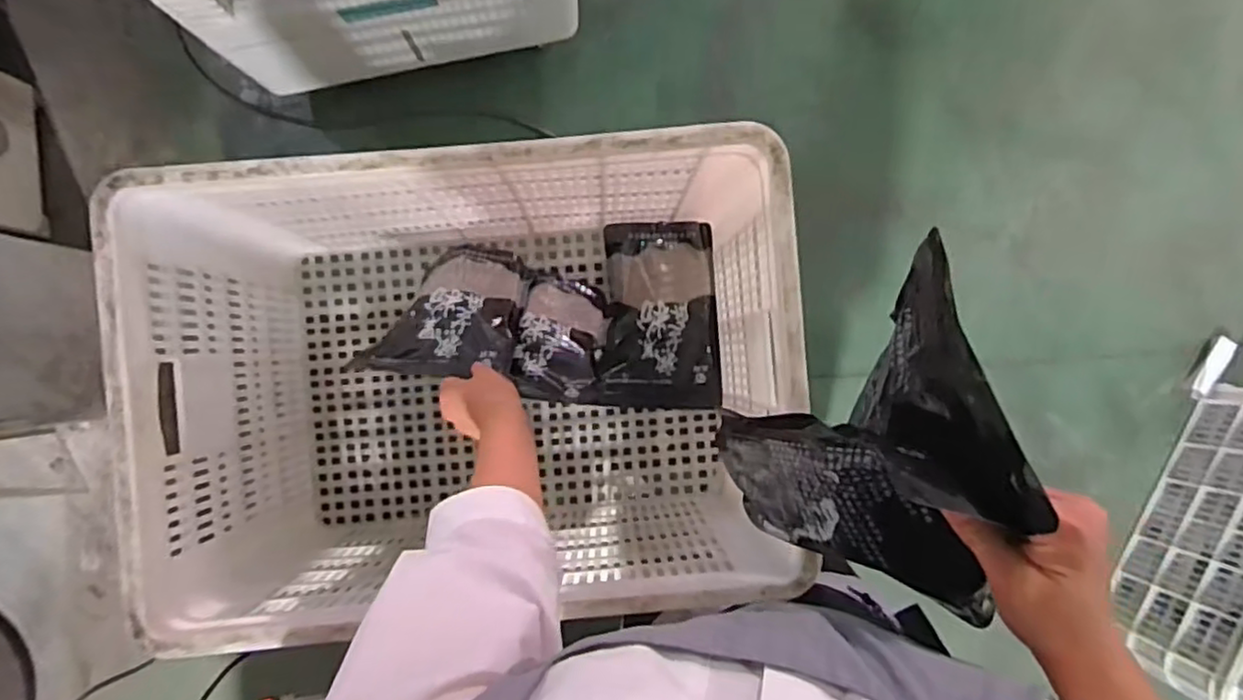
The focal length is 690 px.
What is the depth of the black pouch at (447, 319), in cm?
84.5
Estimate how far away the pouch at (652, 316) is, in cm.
93.4
